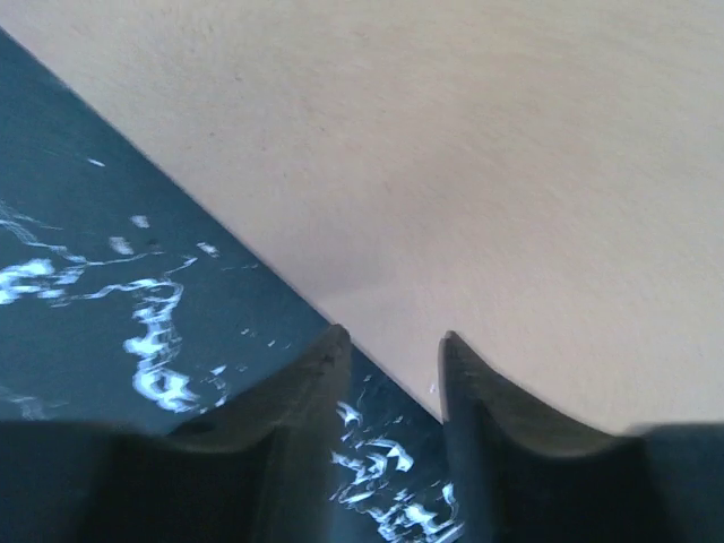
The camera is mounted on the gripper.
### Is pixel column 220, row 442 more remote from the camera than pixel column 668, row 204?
no

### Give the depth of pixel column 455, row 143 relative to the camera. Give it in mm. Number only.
178

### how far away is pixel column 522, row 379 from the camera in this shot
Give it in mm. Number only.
249

